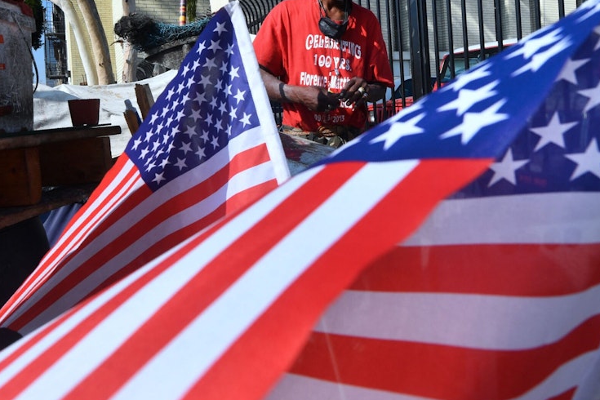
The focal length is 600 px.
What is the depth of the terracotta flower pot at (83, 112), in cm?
291.2
